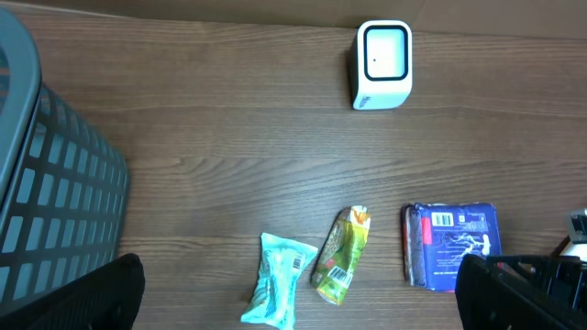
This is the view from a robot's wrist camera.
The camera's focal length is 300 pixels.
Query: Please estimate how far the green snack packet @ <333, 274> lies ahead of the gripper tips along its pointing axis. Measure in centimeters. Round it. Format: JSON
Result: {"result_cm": 23}
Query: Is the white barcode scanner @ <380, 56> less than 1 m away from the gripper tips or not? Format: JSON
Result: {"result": true}
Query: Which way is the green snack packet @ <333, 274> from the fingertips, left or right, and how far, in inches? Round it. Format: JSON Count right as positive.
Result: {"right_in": 2}
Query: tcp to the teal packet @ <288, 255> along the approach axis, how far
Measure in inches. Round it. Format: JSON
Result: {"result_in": 10}
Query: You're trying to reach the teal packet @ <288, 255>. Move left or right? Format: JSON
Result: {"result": "left"}
